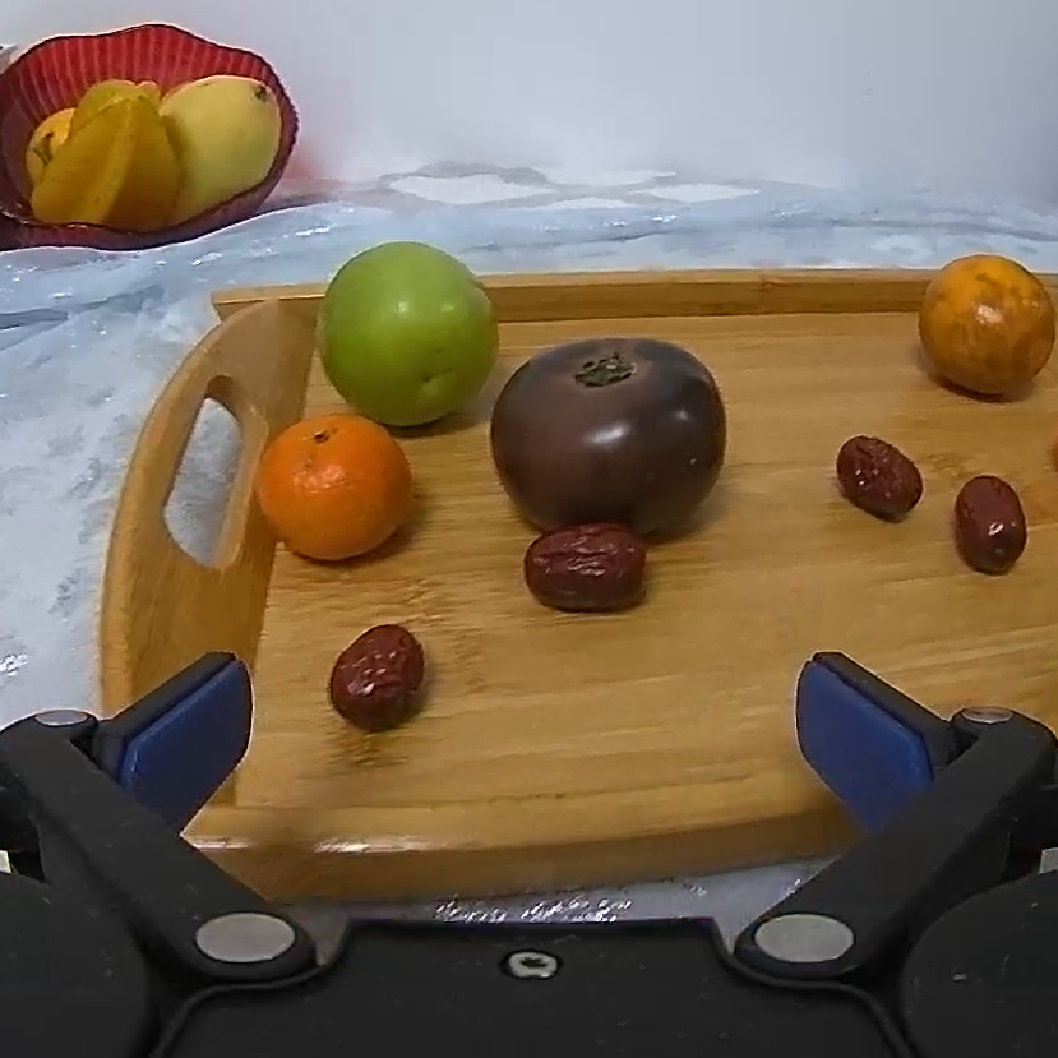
Input: Depth estimate for the green apple @ (410, 332), please. Roughly is fine.
Output: 29 cm.
Input: Depth estimate for the bamboo tray @ (573, 747), please. Roughly is fine.
Output: 21 cm.
Input: Depth estimate for the red bowl @ (56, 68), please. Roughly is fine.
Output: 58 cm.
Input: What would you say the width of the green apple @ (410, 332) is? Roughly is fine.
Output: 6 cm.
